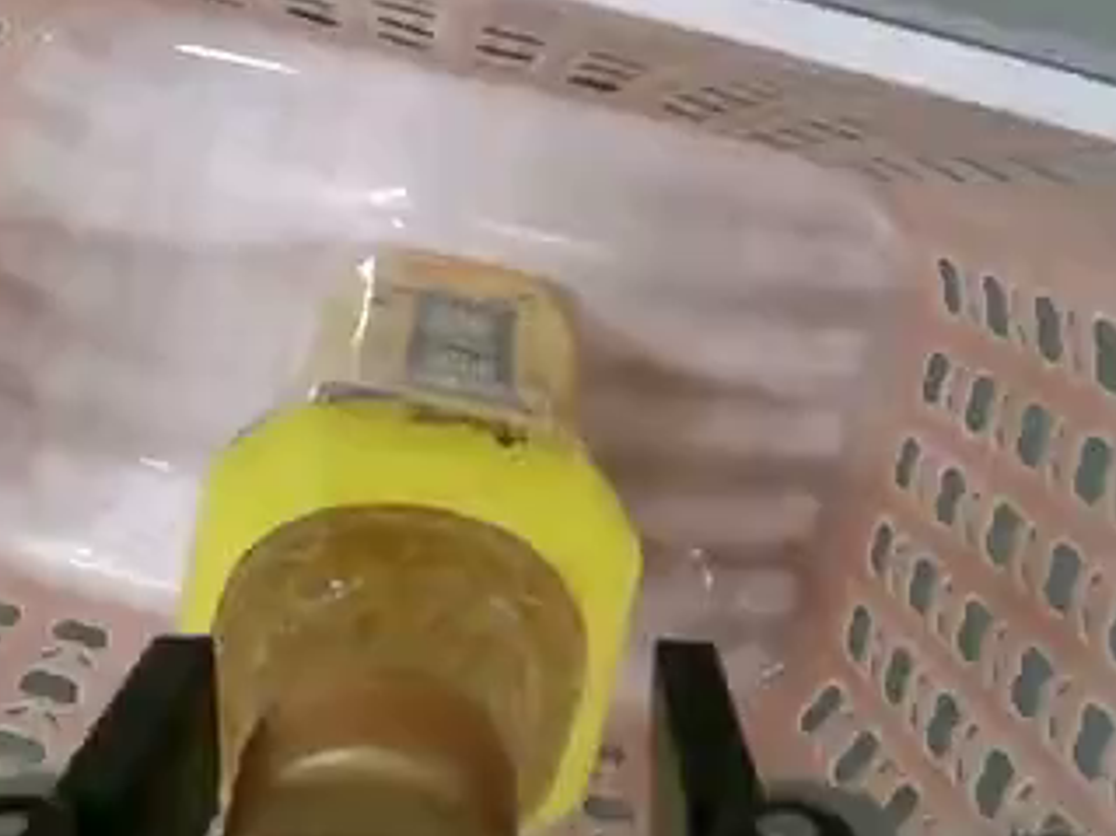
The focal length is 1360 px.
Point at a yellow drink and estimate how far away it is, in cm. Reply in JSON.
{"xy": [425, 575], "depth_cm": 16.3}
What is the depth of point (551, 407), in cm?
23.4
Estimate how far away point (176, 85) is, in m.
0.332
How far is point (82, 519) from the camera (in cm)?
35.0
